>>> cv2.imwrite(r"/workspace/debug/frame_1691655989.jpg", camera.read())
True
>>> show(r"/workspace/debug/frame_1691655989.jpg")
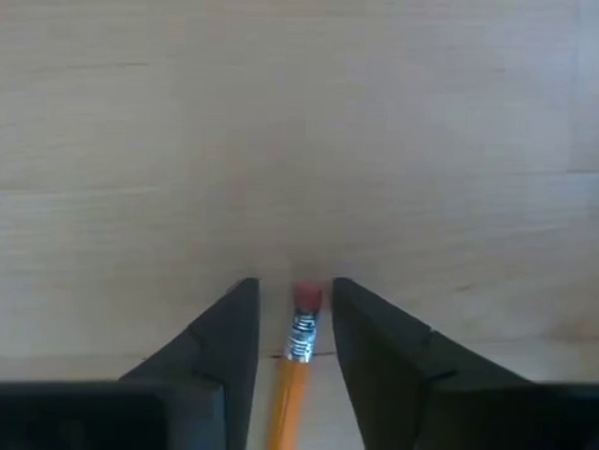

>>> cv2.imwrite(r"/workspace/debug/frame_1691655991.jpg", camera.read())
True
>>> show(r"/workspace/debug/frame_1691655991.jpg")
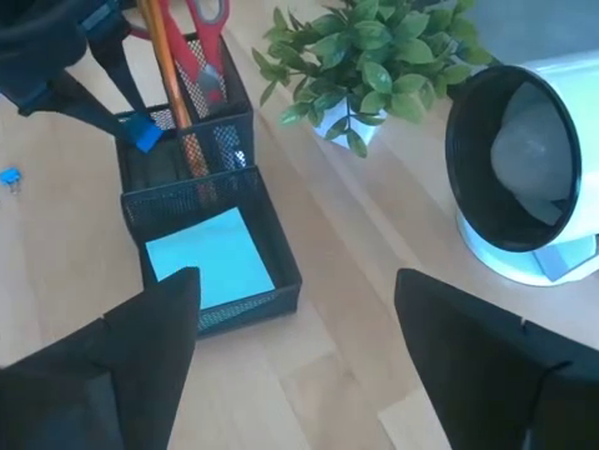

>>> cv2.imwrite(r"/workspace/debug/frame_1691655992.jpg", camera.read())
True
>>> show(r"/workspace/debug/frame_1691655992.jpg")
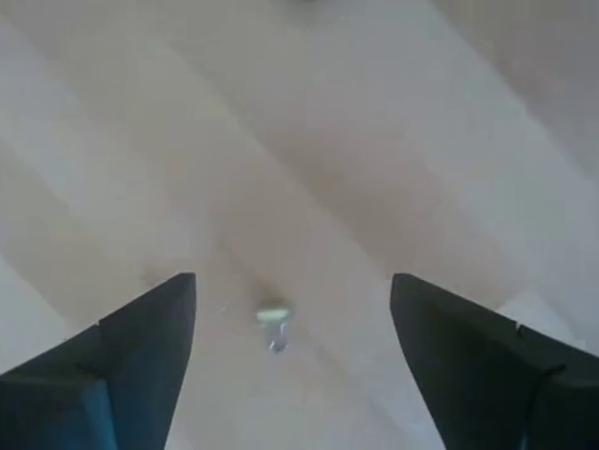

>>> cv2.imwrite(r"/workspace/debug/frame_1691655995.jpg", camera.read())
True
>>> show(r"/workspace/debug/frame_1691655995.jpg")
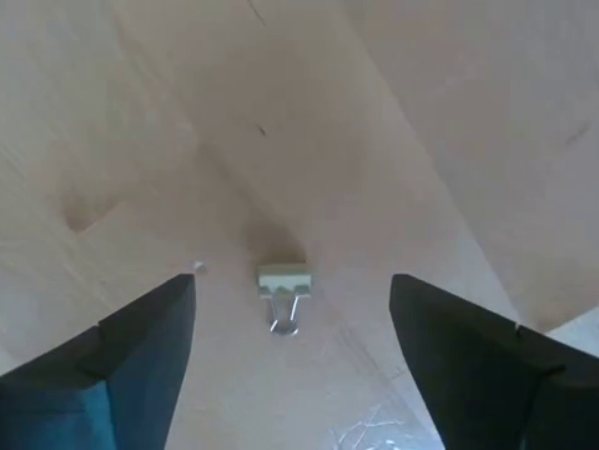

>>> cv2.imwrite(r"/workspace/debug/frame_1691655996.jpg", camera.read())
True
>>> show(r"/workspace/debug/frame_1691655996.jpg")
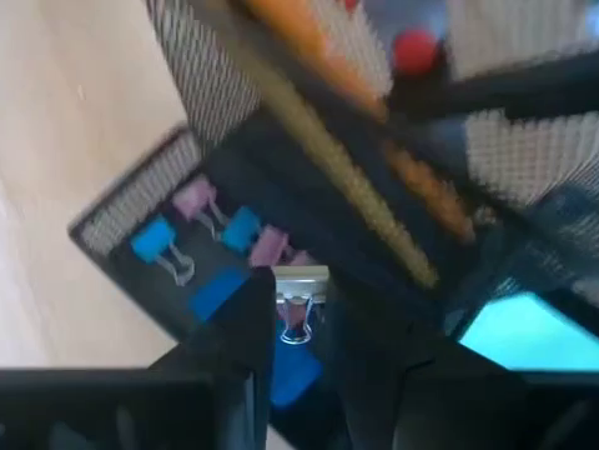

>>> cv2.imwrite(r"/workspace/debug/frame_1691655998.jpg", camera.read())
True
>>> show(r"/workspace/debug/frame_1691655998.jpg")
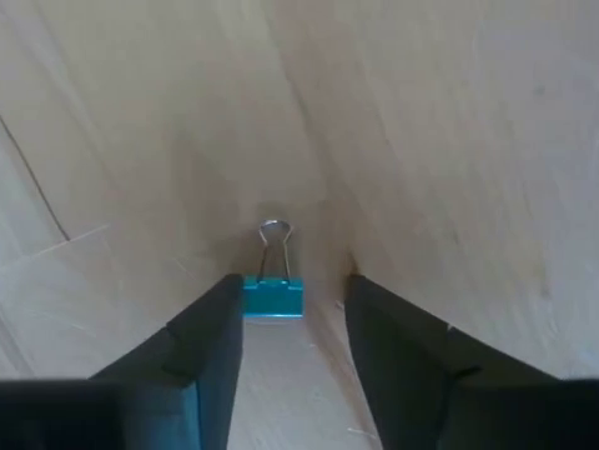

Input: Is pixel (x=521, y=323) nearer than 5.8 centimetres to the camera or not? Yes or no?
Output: No.
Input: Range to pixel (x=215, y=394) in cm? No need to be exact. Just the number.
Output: 6
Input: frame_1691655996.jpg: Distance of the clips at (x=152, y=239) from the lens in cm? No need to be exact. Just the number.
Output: 15
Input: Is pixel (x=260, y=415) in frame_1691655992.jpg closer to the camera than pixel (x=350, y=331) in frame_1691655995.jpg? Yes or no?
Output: No.
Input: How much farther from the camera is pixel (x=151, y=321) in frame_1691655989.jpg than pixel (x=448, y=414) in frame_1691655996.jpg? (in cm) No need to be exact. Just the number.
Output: 5
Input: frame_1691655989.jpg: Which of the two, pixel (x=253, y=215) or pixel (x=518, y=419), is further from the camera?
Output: pixel (x=253, y=215)
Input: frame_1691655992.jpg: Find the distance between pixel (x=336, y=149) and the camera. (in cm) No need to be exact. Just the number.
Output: 19
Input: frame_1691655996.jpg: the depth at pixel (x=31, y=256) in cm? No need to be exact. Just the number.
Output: 15
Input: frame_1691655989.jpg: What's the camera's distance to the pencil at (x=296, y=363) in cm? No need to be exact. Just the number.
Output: 11
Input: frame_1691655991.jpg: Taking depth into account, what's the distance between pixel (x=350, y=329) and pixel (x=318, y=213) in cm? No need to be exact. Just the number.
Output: 10
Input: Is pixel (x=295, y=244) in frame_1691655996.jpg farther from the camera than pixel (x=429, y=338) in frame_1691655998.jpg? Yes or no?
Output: Yes.
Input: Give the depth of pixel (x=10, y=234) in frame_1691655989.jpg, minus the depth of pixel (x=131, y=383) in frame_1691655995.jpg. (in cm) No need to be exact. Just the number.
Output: 4
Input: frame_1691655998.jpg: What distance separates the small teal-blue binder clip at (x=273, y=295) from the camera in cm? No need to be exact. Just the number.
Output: 9
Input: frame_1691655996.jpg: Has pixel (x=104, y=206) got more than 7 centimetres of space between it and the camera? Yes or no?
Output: Yes.
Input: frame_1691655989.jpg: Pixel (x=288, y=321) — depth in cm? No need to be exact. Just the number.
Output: 11
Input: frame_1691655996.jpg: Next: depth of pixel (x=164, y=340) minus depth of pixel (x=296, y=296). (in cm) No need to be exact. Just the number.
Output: 4
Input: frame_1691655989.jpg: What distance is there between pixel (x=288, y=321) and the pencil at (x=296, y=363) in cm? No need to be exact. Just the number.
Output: 1
